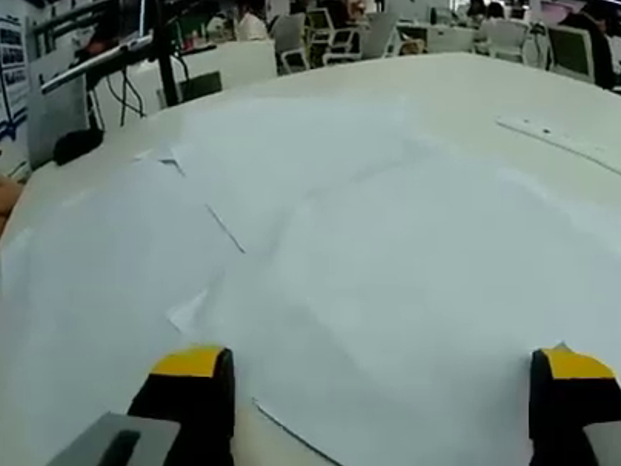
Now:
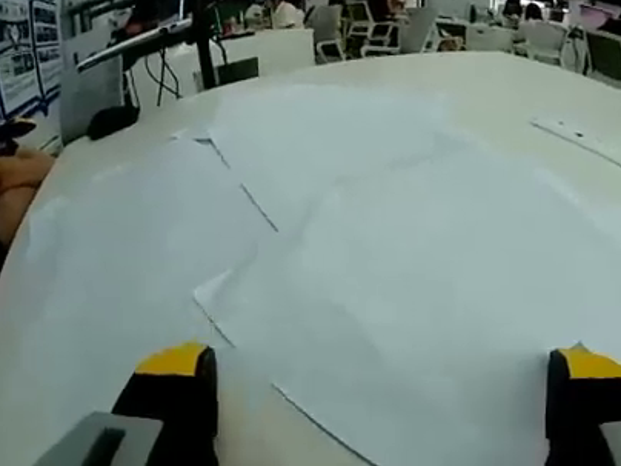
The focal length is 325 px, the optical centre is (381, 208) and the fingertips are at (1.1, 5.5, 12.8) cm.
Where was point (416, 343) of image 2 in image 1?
[392, 352]
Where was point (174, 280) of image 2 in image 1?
[147, 306]
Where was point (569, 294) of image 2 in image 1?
[546, 293]
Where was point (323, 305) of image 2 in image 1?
[298, 321]
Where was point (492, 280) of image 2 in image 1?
[466, 285]
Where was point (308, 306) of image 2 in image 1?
[283, 323]
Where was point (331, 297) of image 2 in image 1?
[305, 312]
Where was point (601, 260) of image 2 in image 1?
[577, 257]
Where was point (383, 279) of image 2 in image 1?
[356, 290]
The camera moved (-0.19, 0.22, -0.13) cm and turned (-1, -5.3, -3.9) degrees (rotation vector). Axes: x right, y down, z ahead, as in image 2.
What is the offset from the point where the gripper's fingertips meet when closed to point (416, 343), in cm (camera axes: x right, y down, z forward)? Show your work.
Same point in image 1: (392, 352)
Lens distortion: small
Corrected for the turn = (392, 352) rotated by (1, 5.3, 3.9) degrees = (412, 348)
Disparity in y = 348 - 343 = 5 px, too small to triangulate
Depth by eye ~ 12.3 cm
Right of the camera ~ 1.4 cm
Down from the camera ~ 5.4 cm
From the fingertips = (right, down, depth) - fingertips = (1.4, 5.4, 12.3) - (1.1, 5.5, 12.8) = (0.3, -0.1, -0.5) cm
Between the fingers? yes
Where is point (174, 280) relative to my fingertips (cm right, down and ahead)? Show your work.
Same point in image 1: (147, 306)
Lens distortion: too large to triangulate
Depth by eye ~ 14.6 cm
Right of the camera ~ -11.1 cm
Down from the camera ~ 3.9 cm
From the fingertips = (right, down, depth) - fingertips = (-11.1, 3.9, 14.6) - (1.1, 5.5, 12.8) = (-12.2, -1.6, 1.8) cm
Between the fingers? no
